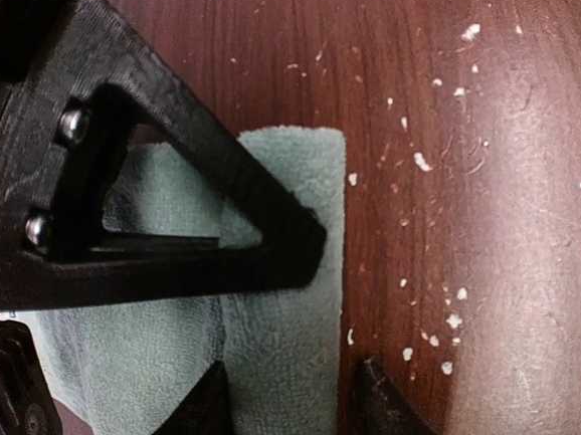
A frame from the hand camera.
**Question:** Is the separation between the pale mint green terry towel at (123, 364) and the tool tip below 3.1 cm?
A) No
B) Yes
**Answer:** A) No

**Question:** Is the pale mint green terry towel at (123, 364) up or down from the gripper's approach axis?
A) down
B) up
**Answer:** A) down

